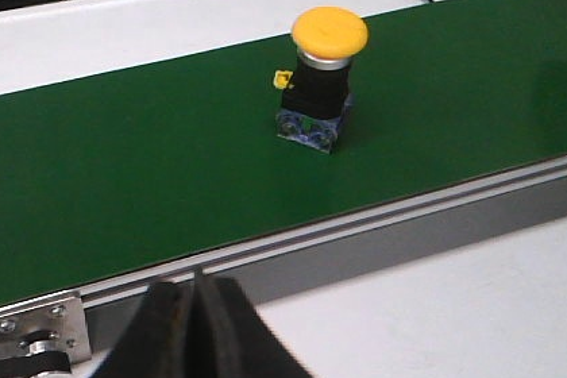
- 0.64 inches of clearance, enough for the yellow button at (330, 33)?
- No
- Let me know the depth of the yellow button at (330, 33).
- It's about 325 millimetres away.
